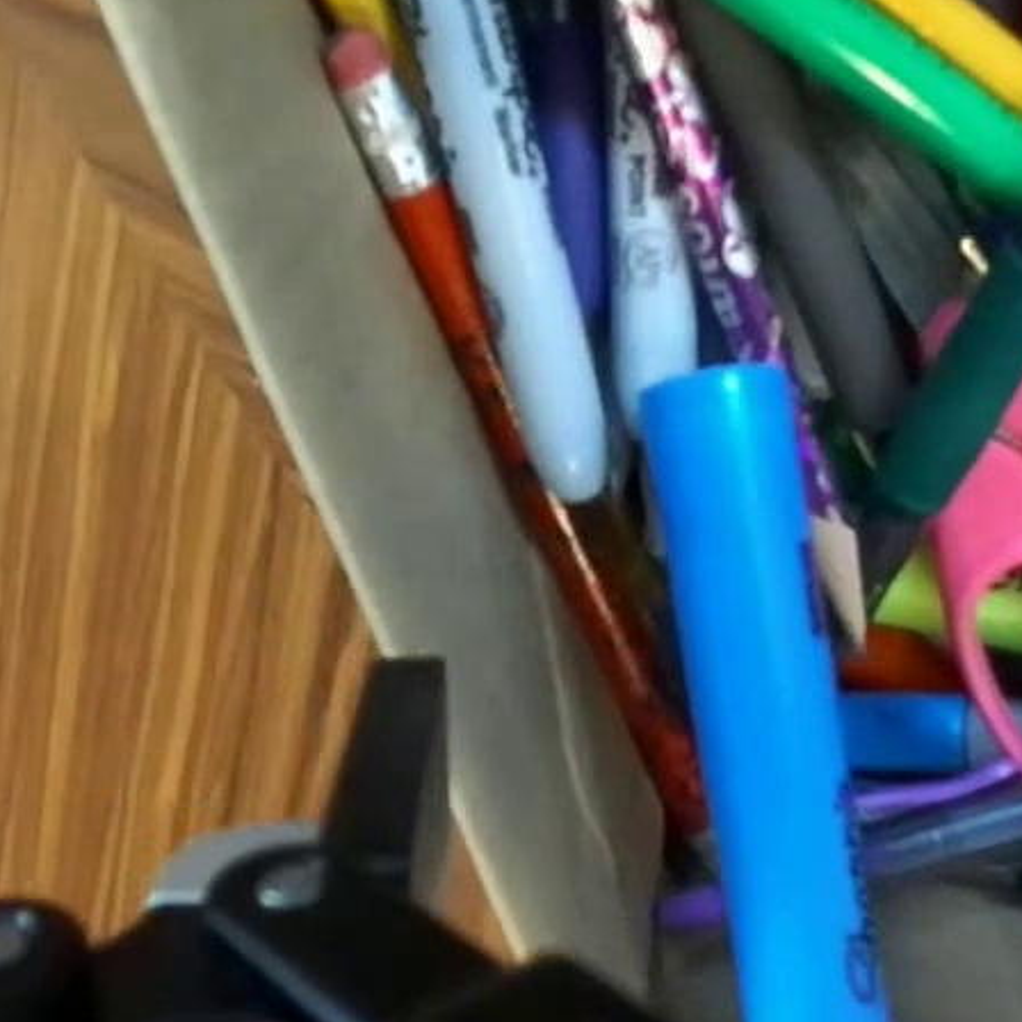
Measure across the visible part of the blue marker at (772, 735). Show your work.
Real span: about 1.6 cm
Edges: (698, 747), (838, 726)
Span in pixels = sqrt((838 - 698)^2 + (747 - 726)^2) = 142 px
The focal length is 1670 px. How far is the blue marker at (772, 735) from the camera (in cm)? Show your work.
Depth = focal length * real span / span in pixels = 1670 * 1.6 / 142 = 18.8 cm
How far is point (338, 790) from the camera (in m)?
0.13
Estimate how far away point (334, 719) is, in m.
0.29
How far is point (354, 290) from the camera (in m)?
0.18
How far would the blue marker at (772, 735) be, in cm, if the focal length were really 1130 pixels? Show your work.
Depth = focal length * real span / span in pixels = 1130 * 1.6 / 142 = 12.7 cm
